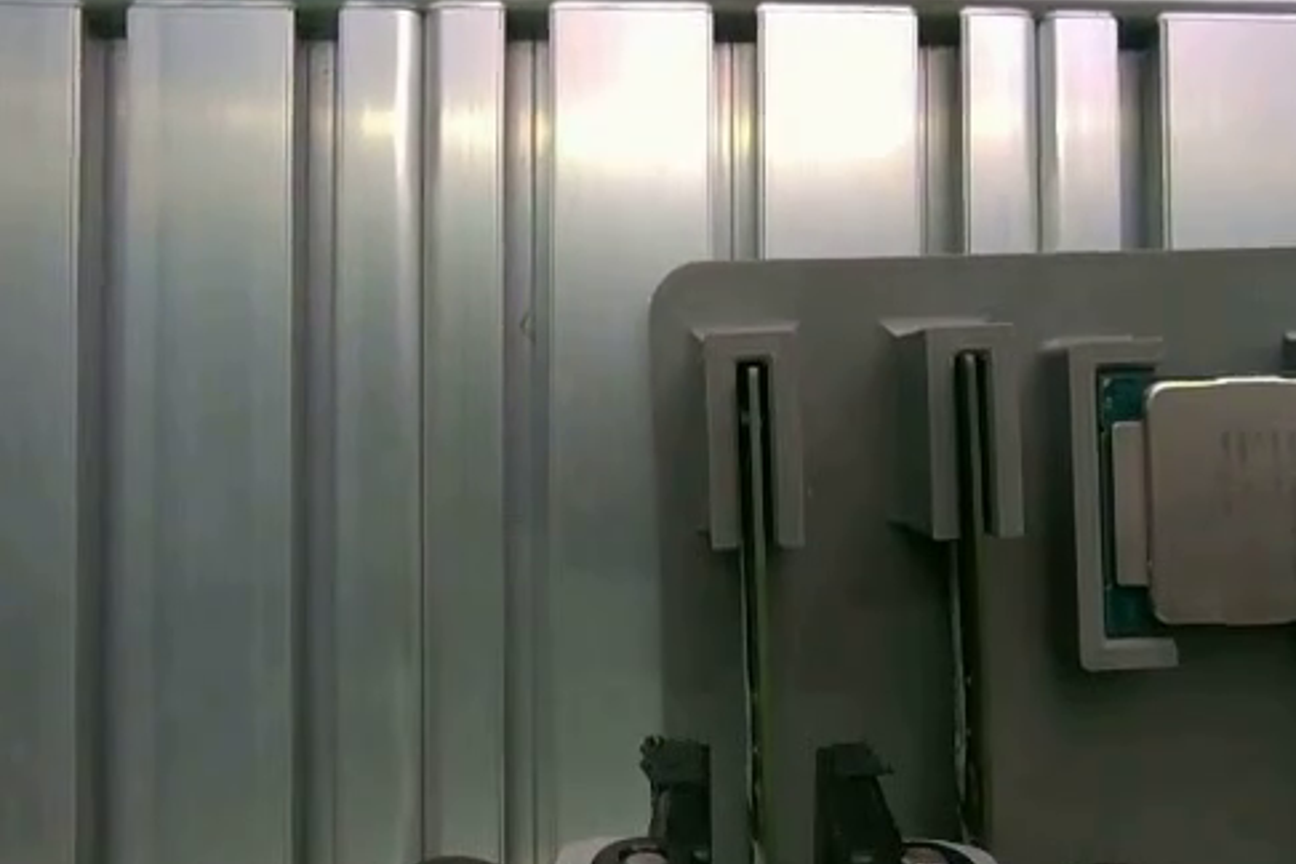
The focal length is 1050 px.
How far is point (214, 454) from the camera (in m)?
0.195
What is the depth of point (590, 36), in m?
0.200
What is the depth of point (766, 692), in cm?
18.3
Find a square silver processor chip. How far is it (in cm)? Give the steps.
Location: (1252, 457)
Opposite edges: (1249, 378), (1258, 623)
Size in the image = sqrt((1258 - 1249)**2 + (623 - 378)**2) = 245 px
Physical size ~ 4.3 cm
Depth = focal length * physical size / size in the image = 1050 * 4.3 / 245 = 18.4 cm
